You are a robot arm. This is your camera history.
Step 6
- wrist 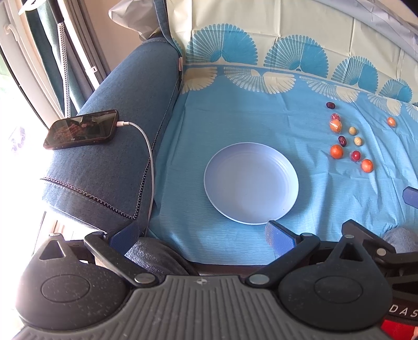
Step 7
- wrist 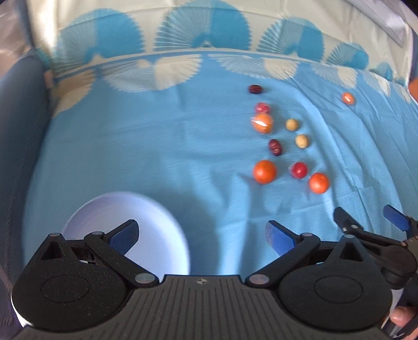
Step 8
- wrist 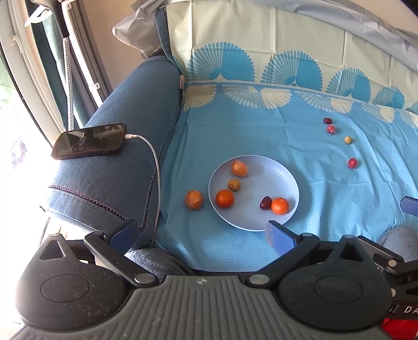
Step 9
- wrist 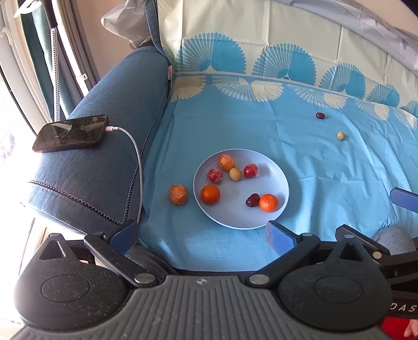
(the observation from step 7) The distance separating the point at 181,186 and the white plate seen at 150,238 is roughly 9.2 cm.
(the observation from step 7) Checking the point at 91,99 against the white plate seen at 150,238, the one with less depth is the white plate seen at 150,238.
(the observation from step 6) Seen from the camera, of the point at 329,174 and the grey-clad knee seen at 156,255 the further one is the point at 329,174.
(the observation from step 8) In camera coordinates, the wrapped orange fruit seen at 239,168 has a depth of 43.5 cm.
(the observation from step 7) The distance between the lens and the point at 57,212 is 25.6 cm.
